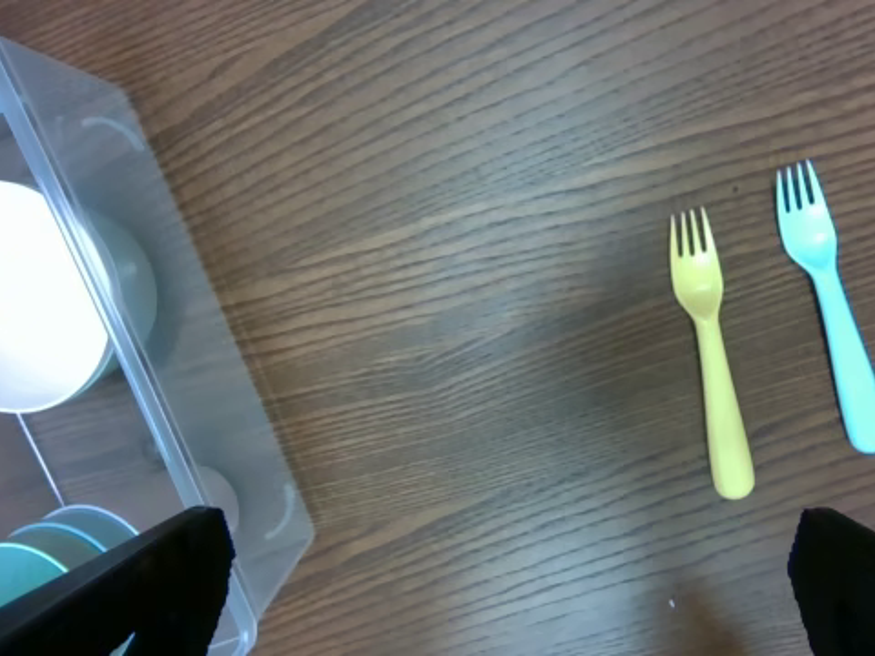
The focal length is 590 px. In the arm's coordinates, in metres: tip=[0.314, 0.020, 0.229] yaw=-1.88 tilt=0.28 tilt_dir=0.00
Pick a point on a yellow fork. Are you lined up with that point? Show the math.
Yellow fork: pixel (695, 266)
Going straight down, the gripper lands at: (541, 321)
Gap right in the image ≈ 0.079 m
Gap up in the image ≈ 0.032 m
Image right, in the arm's axes = (cos(yaw), sin(yaw)) = (cos(-1.88), sin(-1.88)) = (-0.304, -0.953)
Image up, in the arm's axes = (-sin(yaw), cos(yaw)) = (0.953, -0.304)
Move = gap right × image right + gap up × image up = 0.079 × (-0.304, -0.953) + 0.032 × (0.953, -0.304) = (0.006, -0.085) m
Goal = tip + move = (0.314, 0.020) + (0.006, -0.085) = (0.320, -0.065) m
Length of the move = √(0.006² + (-0.085)²) = 0.085 m
Lined up (within 0.02 m)? 0.085 ≥ 0.02, so no
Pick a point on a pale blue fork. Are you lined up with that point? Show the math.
Pale blue fork: pixel (804, 215)
Going straight down, the gripper lands at: (541, 321)
Gap right in the image ≈ 0.131 m
Gap up in the image ≈ 0.059 m
Image right, in the arm's axes = (cos(yaw), sin(yaw)) = (cos(-1.88), sin(-1.88)) = (-0.304, -0.953)
Image up, in the arm's axes = (-sin(yaw), cos(yaw)) = (0.953, -0.304)
Move = gap right × image right + gap up × image up = 0.131 × (-0.304, -0.953) + 0.059 × (0.953, -0.304) = (0.016, -0.143) m
Goal = tip + move = (0.314, 0.020) + (0.016, -0.143) = (0.330, -0.123) m
Length of the move = √(0.016² + (-0.143)²) = 0.144 m
Lined up (within 0.02 m)? 0.144 ≥ 0.02, so no
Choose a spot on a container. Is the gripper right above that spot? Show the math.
Container: pixel (30, 124)
Going straight down, the gripper lands at: (541, 321)
Gap right in the image ≈ -0.211 m
Gap up in the image ≈ 0.093 m
Image right, in the arm's axes = (cos(yaw), sin(yaw)) = (cos(-1.88), sin(-1.88)) = (-0.304, -0.953)
Image up, in the arm's axes = (-sin(yaw), cos(yaw)) = (0.953, -0.304)
Move = gap right × image right + gap up × image up = -0.211 × (-0.304, -0.953) + 0.093 × (0.953, -0.304) = (0.153, 0.173) m
Goal = tip + move = (0.314, 0.020) + (0.153, 0.173) = (0.467, 0.193) m
Length of the move = √(0.153² + 0.173²) = 0.231 m
Lined up (within 0.02 m)? 0.231 ≥ 0.02, so no
